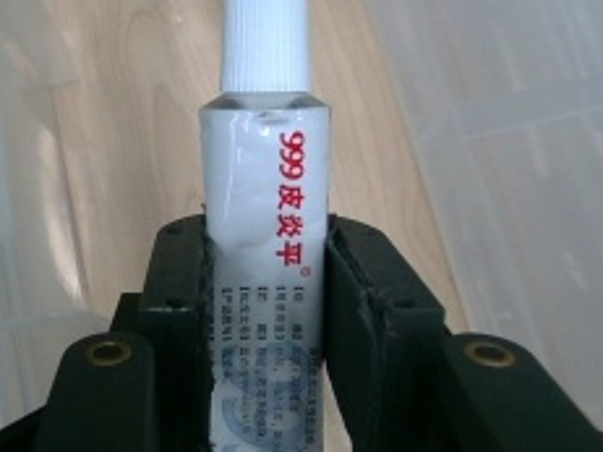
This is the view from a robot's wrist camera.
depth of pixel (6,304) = 15.8 centimetres.
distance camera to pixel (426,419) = 7.8 centimetres.
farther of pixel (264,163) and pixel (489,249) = Pixel (489,249).
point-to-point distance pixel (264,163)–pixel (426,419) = 4.3 centimetres.
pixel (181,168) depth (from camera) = 26.1 centimetres.
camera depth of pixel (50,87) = 26.0 centimetres.
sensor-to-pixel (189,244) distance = 9.2 centimetres.
